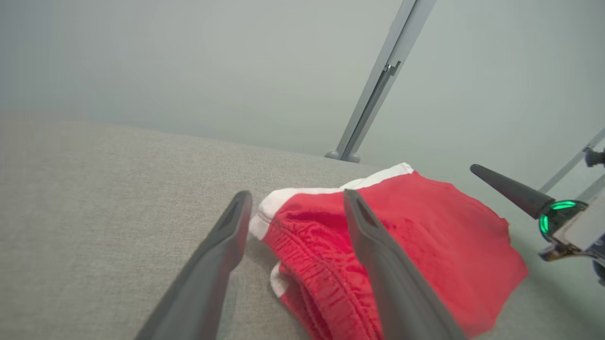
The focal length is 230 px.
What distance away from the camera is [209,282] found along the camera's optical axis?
6.3 centimetres

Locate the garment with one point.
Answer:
(426, 222)

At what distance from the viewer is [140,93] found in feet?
1.540

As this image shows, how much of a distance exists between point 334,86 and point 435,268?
0.487 meters

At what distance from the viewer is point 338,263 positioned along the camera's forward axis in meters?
0.125

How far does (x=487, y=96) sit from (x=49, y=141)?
2.965 ft

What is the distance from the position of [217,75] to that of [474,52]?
61.8 cm

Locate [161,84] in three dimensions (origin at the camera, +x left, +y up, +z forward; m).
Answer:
(0.285, 0.197, 0.468)

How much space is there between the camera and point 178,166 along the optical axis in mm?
226

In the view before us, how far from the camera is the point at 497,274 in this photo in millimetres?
197

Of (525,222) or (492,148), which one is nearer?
(525,222)

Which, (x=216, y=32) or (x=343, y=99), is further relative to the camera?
(x=343, y=99)

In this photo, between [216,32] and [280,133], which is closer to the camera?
[216,32]

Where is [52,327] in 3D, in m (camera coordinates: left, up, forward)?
(0.117, -0.070, 0.101)

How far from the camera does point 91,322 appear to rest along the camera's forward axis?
0.107 m

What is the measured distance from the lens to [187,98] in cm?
49.6

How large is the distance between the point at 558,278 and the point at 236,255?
381 millimetres

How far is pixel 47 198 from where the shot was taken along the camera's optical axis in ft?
0.505
